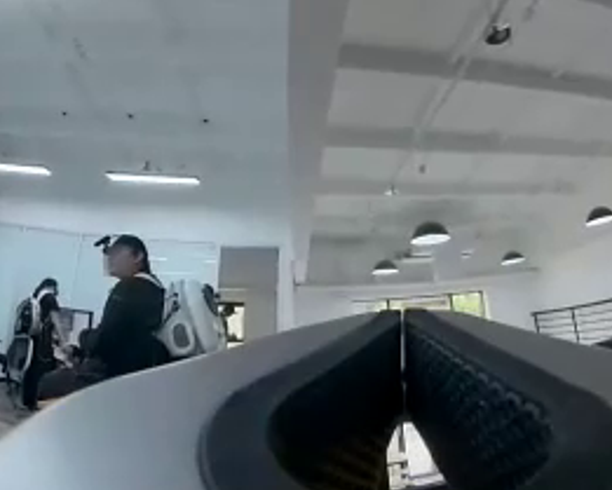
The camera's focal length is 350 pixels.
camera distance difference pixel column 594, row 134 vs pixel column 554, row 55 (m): 1.53
